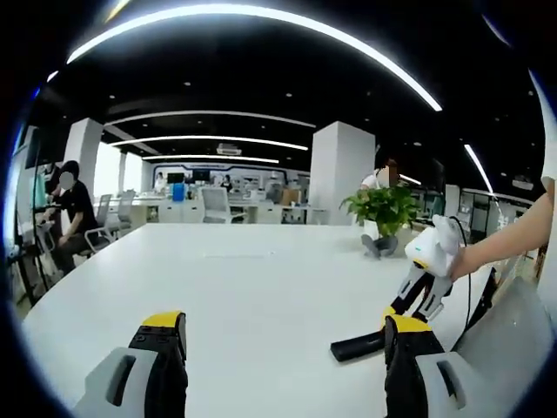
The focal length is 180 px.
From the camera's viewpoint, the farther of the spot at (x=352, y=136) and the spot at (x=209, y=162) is the spot at (x=209, y=162).
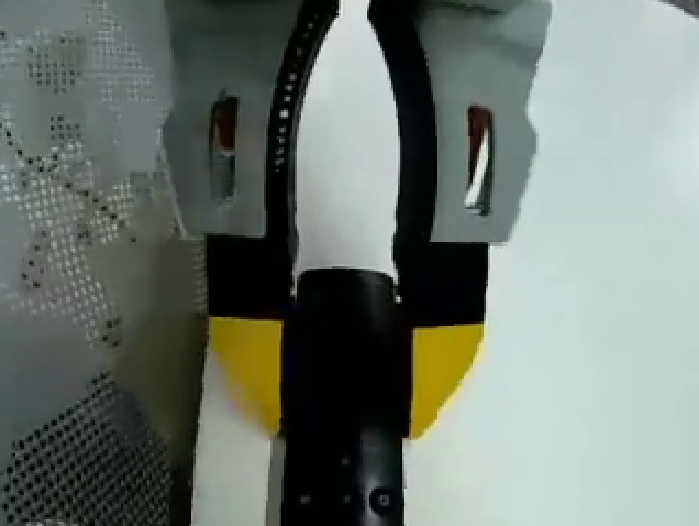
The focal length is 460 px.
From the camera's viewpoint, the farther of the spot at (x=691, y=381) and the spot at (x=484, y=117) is the spot at (x=691, y=381).
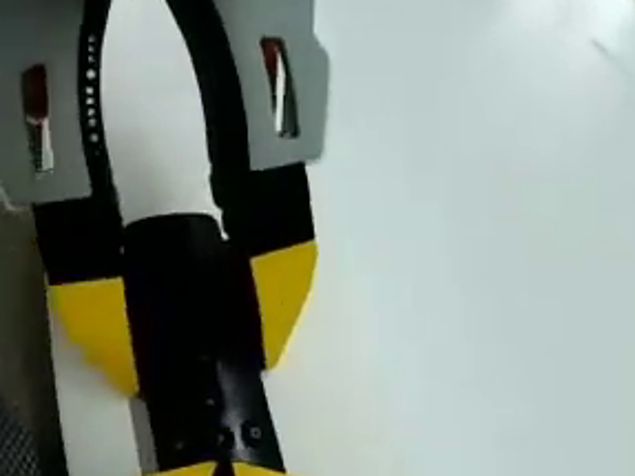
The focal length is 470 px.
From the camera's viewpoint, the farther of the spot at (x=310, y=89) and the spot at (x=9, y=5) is the spot at (x=310, y=89).
